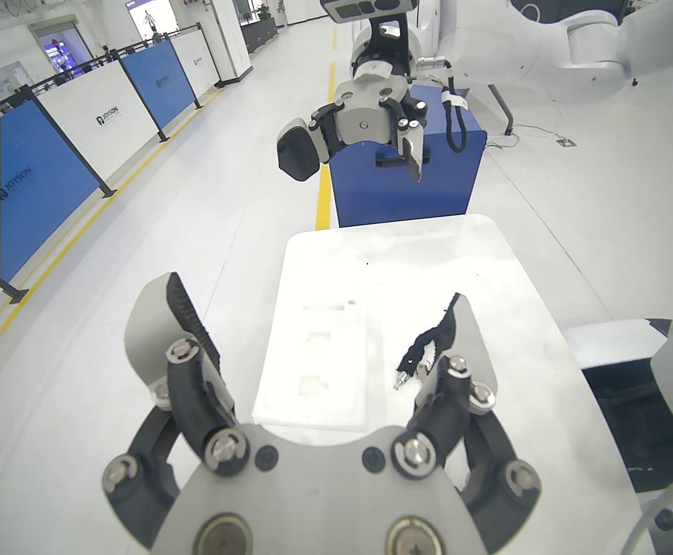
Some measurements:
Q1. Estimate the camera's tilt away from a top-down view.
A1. 42 degrees

